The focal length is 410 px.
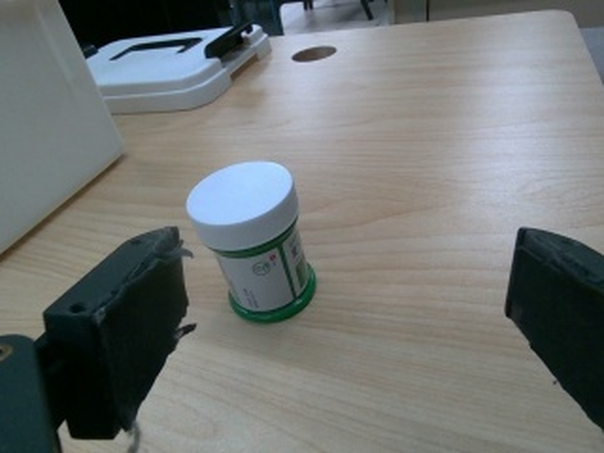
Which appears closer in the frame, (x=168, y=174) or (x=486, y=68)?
(x=168, y=174)

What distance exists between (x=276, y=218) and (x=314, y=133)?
16.4cm

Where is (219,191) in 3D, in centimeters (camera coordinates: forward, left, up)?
(15.3, 3.0, 1.3)

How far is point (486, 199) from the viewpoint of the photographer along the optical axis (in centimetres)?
20.0

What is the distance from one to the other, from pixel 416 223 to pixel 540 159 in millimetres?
84

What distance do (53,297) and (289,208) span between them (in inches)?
5.51

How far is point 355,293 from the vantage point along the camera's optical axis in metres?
0.171

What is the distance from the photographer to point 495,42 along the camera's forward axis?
368 mm

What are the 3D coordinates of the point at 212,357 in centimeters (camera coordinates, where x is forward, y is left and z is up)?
(16.0, 3.5, -5.1)

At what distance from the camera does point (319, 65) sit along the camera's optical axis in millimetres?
411

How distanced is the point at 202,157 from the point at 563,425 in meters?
0.256

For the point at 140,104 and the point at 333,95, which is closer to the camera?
the point at 333,95

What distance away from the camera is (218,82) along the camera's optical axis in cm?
39.3

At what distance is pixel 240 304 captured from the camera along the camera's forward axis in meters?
0.171

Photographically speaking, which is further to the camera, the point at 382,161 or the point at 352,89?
the point at 352,89

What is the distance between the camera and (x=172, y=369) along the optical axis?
15.9 centimetres

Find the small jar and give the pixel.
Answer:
[255,238]

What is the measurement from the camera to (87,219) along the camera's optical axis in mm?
261
